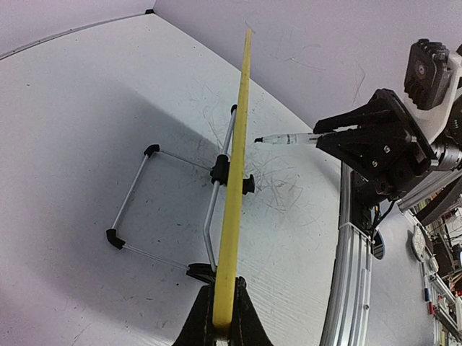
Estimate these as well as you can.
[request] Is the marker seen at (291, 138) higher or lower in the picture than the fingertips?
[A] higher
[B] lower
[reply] [A] higher
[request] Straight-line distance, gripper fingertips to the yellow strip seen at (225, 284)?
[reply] 2.7 cm.
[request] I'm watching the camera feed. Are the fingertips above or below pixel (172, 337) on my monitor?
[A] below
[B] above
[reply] [B] above
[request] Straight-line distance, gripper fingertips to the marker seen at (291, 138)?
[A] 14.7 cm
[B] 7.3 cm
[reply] [A] 14.7 cm
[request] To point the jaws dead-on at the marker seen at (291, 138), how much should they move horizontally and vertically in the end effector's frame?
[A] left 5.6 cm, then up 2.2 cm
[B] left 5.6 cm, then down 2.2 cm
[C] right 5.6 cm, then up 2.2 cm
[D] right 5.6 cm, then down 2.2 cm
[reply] [C] right 5.6 cm, then up 2.2 cm
